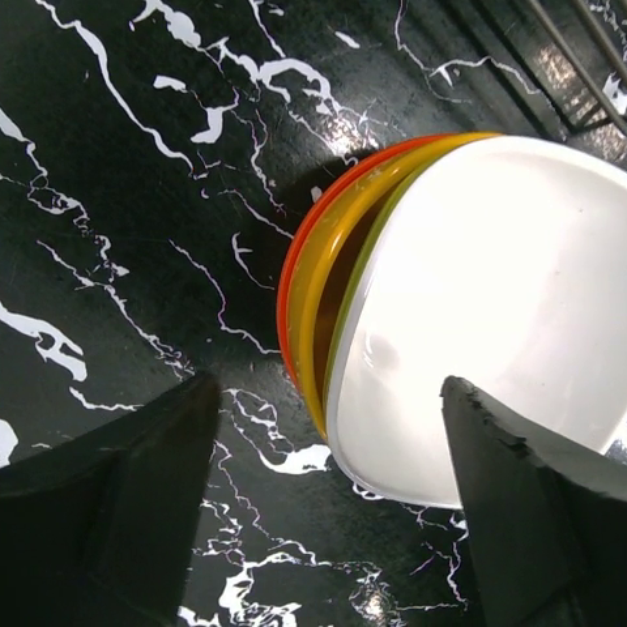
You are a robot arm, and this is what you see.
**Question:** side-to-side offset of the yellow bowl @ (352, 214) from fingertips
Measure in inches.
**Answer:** 0.2 inches to the right

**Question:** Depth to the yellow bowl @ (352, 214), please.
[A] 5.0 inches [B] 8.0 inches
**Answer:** [A] 5.0 inches

